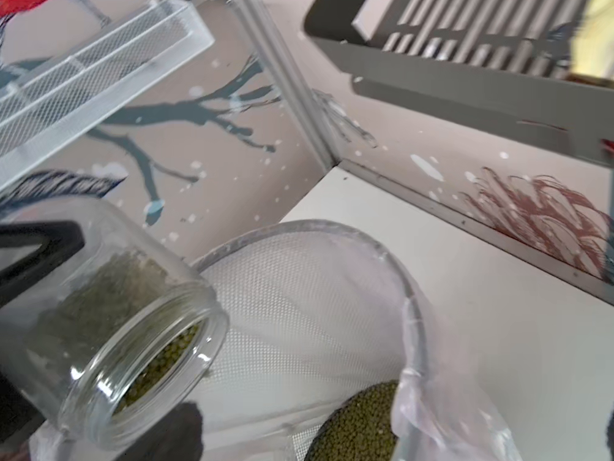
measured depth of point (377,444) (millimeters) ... 427
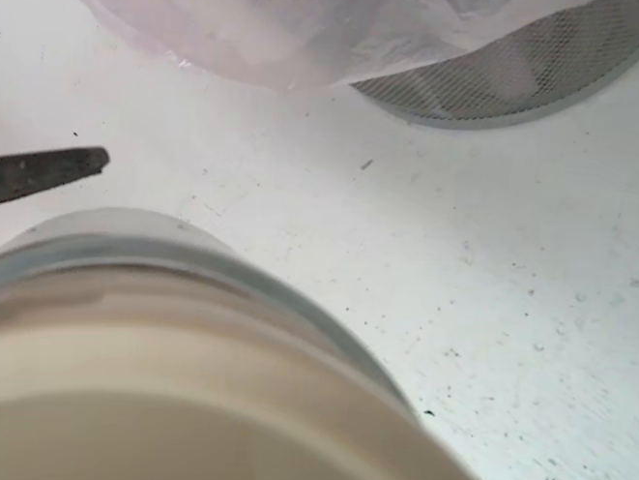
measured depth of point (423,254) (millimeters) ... 401
